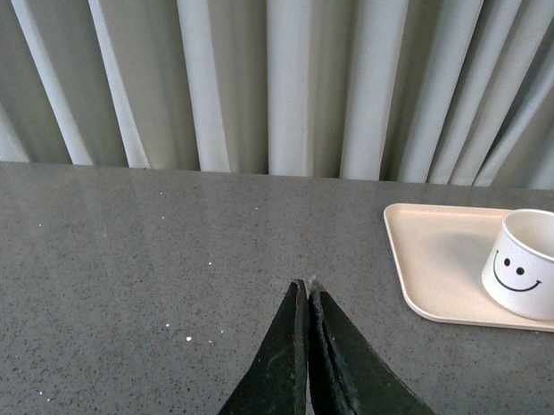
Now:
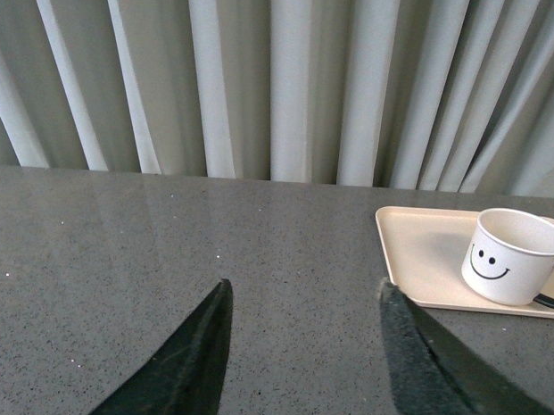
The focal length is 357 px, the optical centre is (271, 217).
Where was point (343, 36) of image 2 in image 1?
[347, 13]
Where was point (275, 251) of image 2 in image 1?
[273, 256]
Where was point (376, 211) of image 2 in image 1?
[385, 209]
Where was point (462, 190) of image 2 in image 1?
[477, 183]
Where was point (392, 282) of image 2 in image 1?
[403, 292]
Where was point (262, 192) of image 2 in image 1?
[259, 187]
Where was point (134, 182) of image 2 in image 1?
[120, 178]
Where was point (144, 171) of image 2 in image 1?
[131, 165]
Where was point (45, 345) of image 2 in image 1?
[9, 375]
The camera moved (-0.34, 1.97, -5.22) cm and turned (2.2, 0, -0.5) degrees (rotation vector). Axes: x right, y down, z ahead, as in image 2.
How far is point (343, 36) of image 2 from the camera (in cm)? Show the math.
Match in image 1: (347, 13)
Lens distortion: small
Corrected for the turn = (347, 13) rotated by (-2.2, 0, 0.5) degrees = (347, 31)
Parallax in y = 31 − 36 = -5 px, too small to triangulate
Depth by eye ≈ 57.1 cm
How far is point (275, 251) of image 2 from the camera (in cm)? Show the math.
Match in image 1: (273, 256)
Lens distortion: small
Corrected for the turn = (273, 256) rotated by (-2.2, 0, 0.5) degrees = (273, 270)
Parallax in y = 270 − 251 = 19 px
Pixels from centre = 270 − 217 = 53 px
Depth = (focal length × move down − pixels from centre × move ahead) / parallax = (357 × 1.97 − 53 × (-5.22)) / 19 = (703.29 − (-276.66)) / 19 = 979.95 / 19 = 51.6 cm
